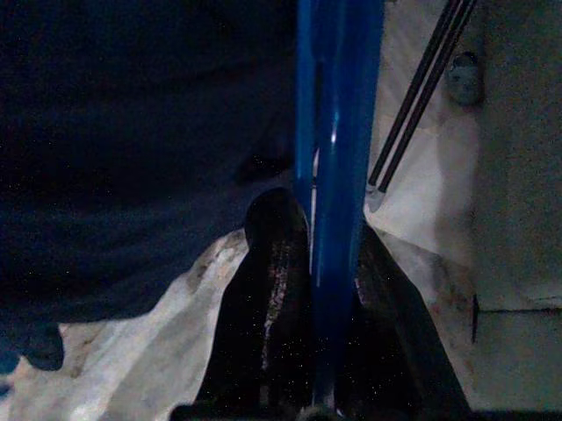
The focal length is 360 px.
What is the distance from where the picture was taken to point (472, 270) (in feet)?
2.64

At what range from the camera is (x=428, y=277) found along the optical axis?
795mm

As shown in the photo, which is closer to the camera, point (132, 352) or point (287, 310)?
point (287, 310)

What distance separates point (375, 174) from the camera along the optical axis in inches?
29.88

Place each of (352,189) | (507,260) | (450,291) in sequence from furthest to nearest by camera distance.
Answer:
(450,291) → (507,260) → (352,189)

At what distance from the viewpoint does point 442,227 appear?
2.729 ft

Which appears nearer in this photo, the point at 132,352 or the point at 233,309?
the point at 233,309

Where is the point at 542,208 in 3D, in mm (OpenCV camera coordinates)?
(402, 3, 536)

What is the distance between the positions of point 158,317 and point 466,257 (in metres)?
0.70

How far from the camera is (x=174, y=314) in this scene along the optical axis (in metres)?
0.75

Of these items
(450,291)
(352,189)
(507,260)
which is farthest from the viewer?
(450,291)

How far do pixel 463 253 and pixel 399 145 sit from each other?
32.7 cm

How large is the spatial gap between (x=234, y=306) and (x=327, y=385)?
0.90 inches

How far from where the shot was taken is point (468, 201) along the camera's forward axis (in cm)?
85.5

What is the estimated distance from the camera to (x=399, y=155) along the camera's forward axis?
0.70 meters

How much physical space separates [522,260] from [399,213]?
303mm

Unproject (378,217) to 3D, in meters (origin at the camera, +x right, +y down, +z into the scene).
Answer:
(0.232, 0.025, 0.830)

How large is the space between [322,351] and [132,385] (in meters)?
0.78

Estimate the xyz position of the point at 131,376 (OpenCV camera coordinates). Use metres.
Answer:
(-0.296, 0.342, 0.709)

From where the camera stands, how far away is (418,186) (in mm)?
861

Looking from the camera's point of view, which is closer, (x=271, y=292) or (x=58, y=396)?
(x=271, y=292)

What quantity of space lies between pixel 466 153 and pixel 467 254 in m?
0.26

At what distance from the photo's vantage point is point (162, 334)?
0.73 m
